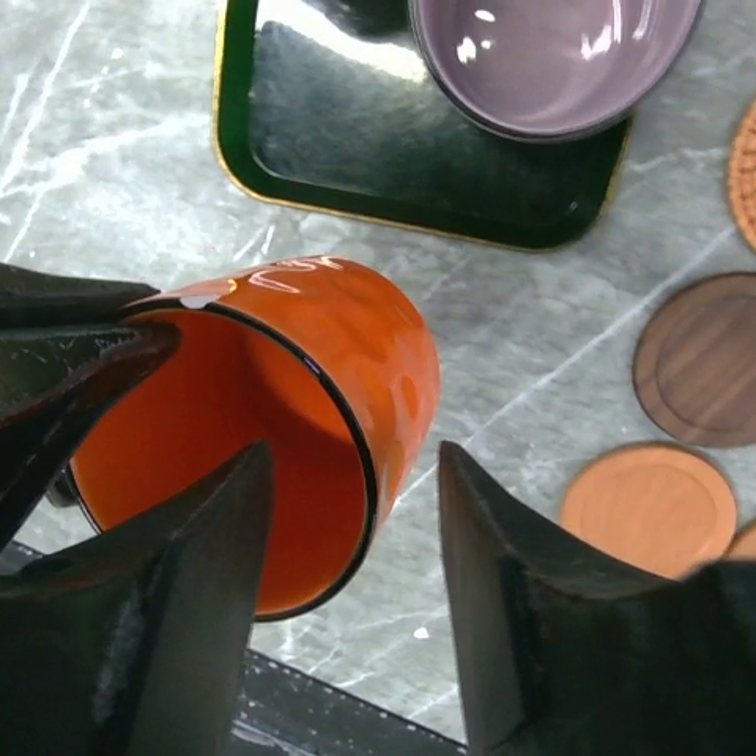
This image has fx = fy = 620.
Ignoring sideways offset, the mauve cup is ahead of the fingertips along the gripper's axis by 8 inches.
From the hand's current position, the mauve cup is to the right.
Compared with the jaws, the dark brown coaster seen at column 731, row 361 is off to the right.
